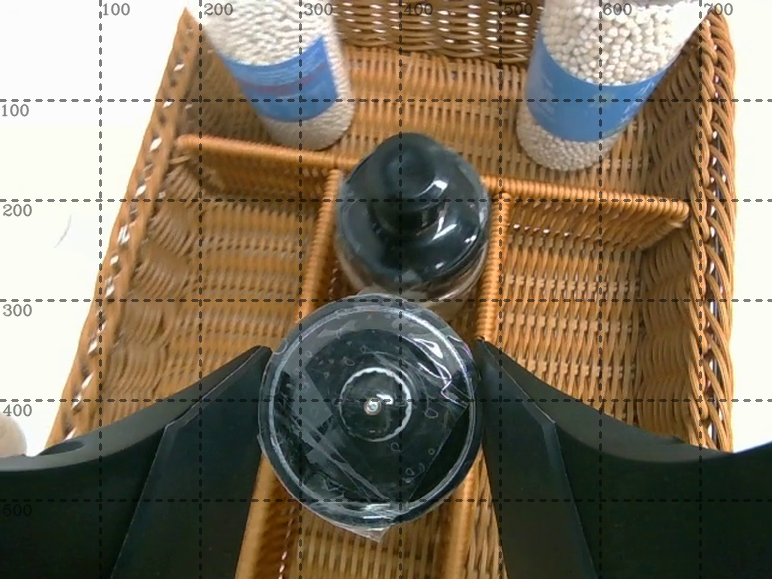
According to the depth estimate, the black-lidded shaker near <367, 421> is 12.8 cm from the camera.
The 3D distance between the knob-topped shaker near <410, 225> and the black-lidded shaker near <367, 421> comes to 6.2 cm.
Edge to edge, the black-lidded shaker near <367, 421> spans 6.2 cm.
